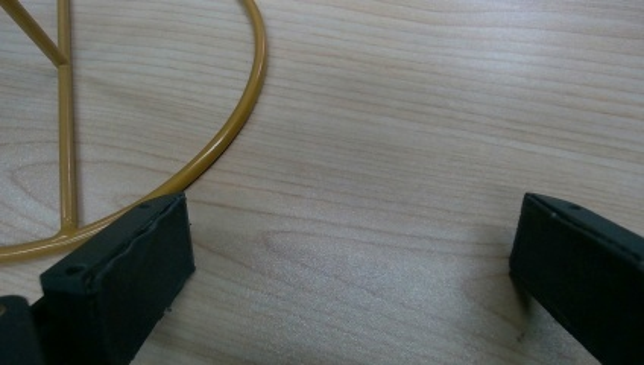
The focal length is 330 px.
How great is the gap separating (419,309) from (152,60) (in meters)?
0.170

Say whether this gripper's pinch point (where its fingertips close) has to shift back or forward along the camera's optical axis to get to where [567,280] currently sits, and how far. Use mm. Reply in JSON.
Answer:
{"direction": "back", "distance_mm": 36}

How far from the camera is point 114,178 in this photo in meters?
0.143

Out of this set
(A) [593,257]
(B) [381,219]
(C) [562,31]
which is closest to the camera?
(A) [593,257]

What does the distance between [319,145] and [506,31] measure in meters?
0.113

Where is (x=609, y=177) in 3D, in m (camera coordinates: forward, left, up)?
(0.133, -0.117, 0.002)

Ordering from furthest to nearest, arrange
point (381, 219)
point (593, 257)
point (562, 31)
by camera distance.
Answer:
point (562, 31) → point (381, 219) → point (593, 257)

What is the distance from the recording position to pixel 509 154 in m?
0.139

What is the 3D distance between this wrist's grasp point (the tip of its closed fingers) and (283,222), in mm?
32

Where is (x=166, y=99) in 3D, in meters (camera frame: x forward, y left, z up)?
(0.158, 0.074, 0.040)

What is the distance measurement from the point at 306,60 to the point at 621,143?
0.144m

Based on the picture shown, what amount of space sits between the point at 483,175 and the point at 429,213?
2.9cm

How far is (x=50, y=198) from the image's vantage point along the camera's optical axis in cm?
14.0

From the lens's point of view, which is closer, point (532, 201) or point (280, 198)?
point (532, 201)

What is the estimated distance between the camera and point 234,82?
0.160m

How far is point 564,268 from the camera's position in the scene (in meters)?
0.077

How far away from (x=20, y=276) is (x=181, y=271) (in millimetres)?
89

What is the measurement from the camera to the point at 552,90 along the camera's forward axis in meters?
0.150

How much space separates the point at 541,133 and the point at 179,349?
0.168 metres

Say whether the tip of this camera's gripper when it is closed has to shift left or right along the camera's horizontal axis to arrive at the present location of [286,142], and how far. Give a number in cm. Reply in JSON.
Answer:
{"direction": "left", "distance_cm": 2.4}

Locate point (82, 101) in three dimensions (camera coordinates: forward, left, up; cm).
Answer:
(15.9, 11.6, 3.9)

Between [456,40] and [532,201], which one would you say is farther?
[456,40]

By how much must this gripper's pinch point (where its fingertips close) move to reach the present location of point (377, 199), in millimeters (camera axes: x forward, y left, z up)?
(21, -14, -1)

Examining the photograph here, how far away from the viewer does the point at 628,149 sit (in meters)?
0.137

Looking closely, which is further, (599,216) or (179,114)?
(179,114)

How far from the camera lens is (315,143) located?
0.145 m

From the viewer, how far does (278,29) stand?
0.172 metres
